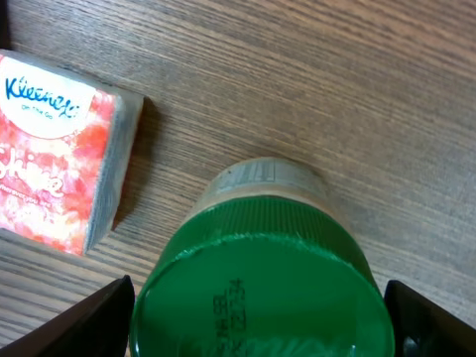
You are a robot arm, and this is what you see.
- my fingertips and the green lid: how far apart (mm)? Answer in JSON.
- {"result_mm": 22}
